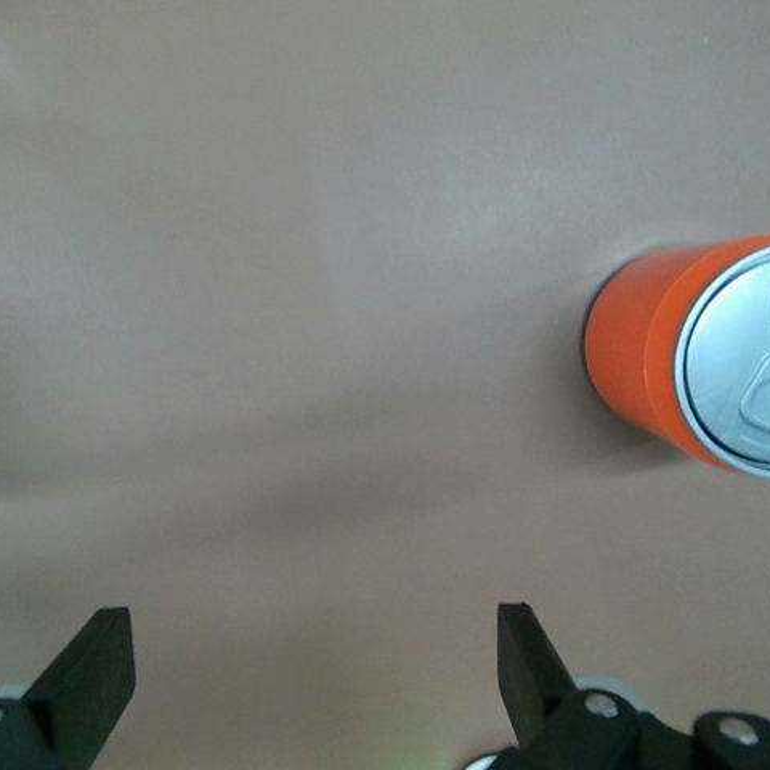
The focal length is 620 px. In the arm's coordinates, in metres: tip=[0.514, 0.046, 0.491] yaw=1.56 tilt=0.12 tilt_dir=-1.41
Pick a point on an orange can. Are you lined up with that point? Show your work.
Orange can: pixel (722, 345)
Spot straight below the gripper: (399, 379)
Offset right in the image: about 0.229 m
Offset up in the image: about 0.048 m
Image right, in the arm's axes = (cos(yaw), sin(yaw)) = (cos(1.56), sin(1.56)) = (0.011, 1.000)
Image up, in the arm's axes = (-sin(yaw), cos(yaw)) = (-1.000, 0.011)
Move = offset right * image right + offset up * image up = 0.229 * (0.011, 1.000) + 0.048 * (-1.000, 0.011) = (-0.045, 0.230) m
Target = tip + move = (0.514, 0.046) + (-0.045, 0.230) = (0.469, 0.276) m
Distance to move = sqrt((-0.045)^2 + 0.230^2) = 0.234 m
Lined up (within 0.02 m)? 0.234 >= 0.02, so no
